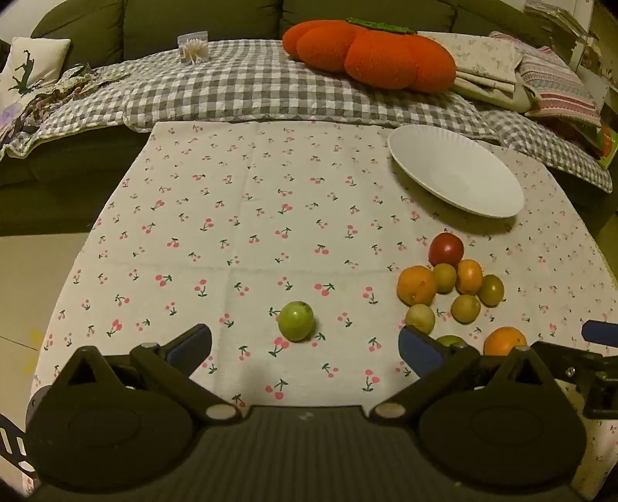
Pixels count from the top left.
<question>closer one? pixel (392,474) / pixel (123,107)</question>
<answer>pixel (392,474)</answer>
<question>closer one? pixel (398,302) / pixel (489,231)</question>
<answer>pixel (398,302)</answer>
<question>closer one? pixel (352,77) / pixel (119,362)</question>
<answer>pixel (119,362)</answer>
